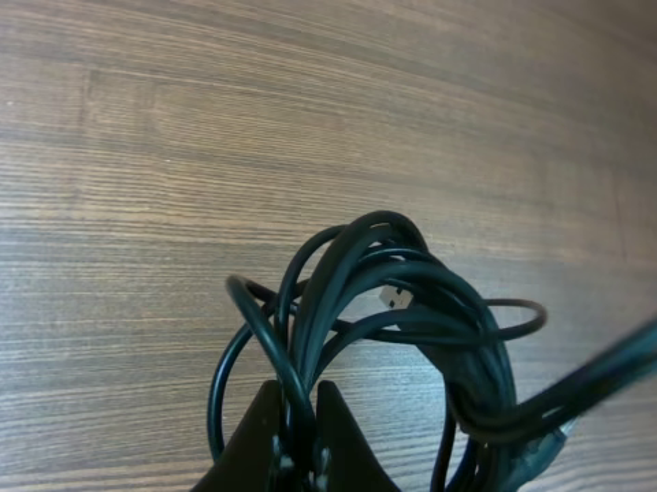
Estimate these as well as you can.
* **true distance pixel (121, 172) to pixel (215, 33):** 12.1 cm.
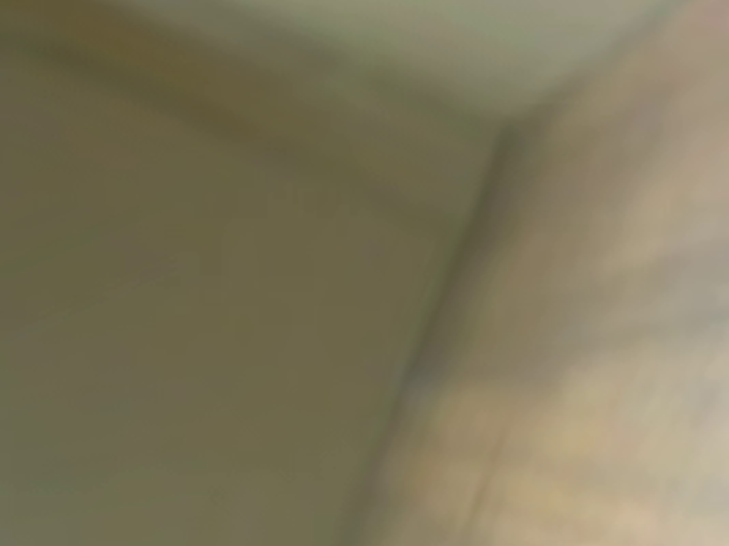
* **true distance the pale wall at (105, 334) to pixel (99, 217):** 11.5 cm.
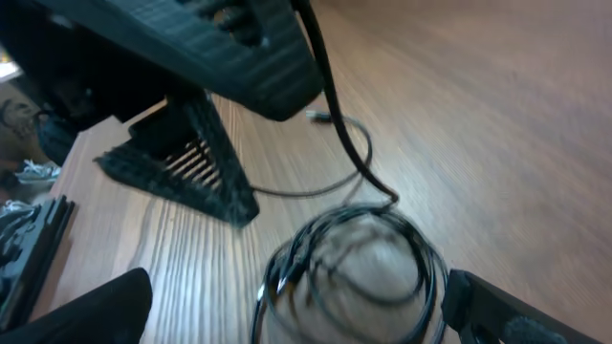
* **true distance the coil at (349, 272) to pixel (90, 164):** 42.3 cm.
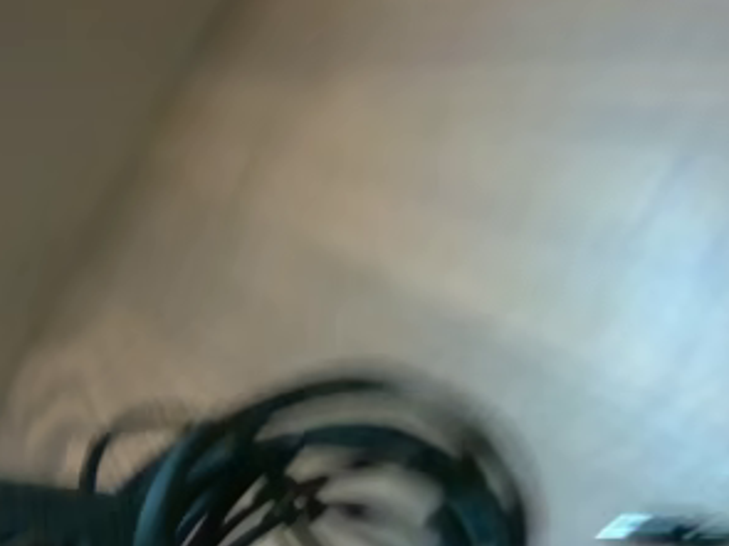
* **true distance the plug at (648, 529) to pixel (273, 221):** 35.4 cm.
